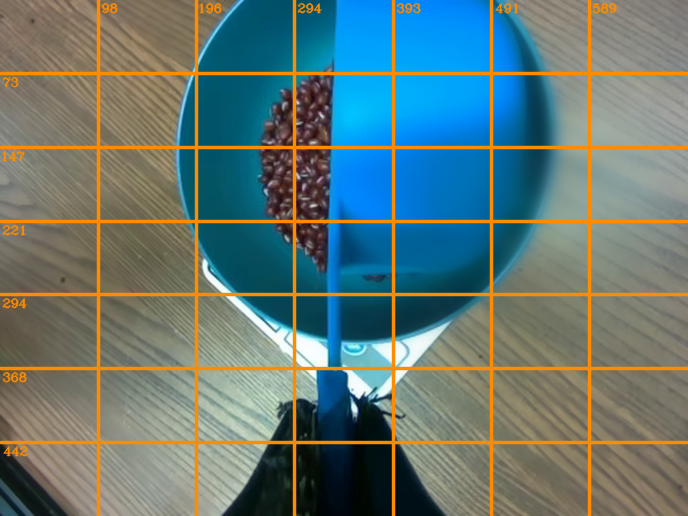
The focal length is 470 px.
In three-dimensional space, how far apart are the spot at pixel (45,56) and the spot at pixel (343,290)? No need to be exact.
Roughly 32cm

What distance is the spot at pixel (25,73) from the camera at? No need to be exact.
Roughly 38cm

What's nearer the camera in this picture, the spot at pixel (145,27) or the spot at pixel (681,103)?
The spot at pixel (681,103)

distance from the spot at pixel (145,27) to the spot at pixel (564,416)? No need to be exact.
Roughly 39cm

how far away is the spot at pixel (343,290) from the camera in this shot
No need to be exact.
Roughly 25cm

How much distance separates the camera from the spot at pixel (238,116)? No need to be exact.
Roughly 25cm

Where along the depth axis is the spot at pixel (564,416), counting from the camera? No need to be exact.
Roughly 28cm

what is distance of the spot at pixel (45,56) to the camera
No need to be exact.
Roughly 37cm

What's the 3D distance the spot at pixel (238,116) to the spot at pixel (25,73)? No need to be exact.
Roughly 25cm

